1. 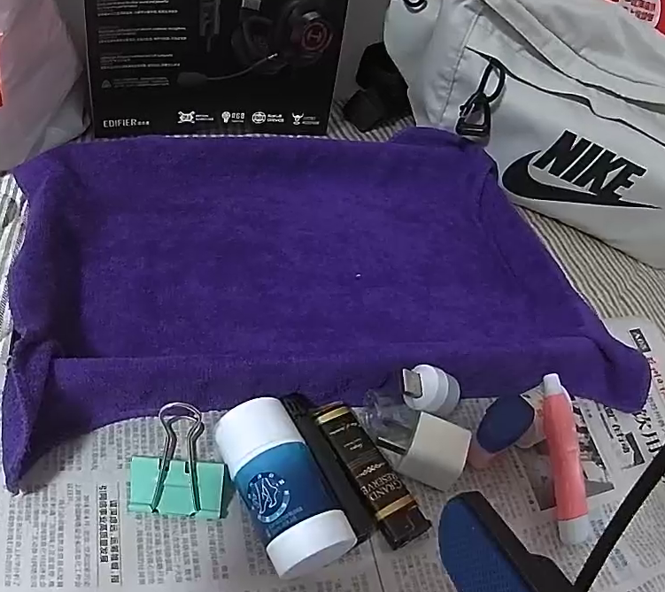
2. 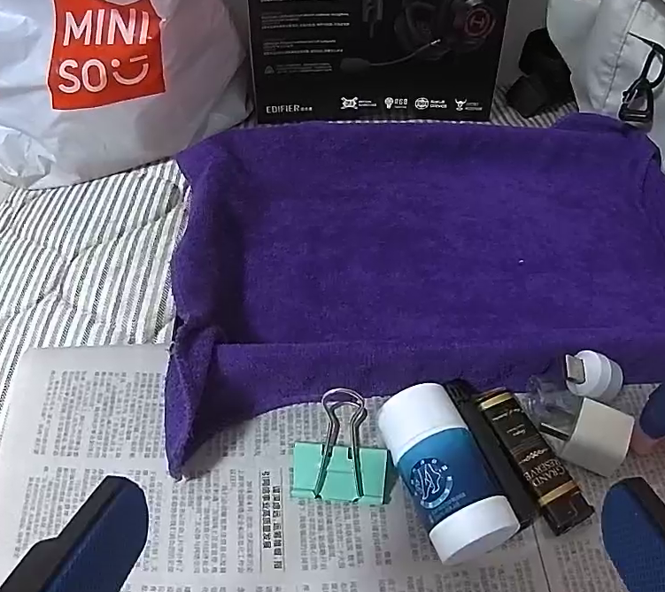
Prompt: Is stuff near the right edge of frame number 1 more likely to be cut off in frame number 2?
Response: yes

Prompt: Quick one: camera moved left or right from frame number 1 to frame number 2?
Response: left

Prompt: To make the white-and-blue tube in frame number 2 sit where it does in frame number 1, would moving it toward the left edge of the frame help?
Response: yes

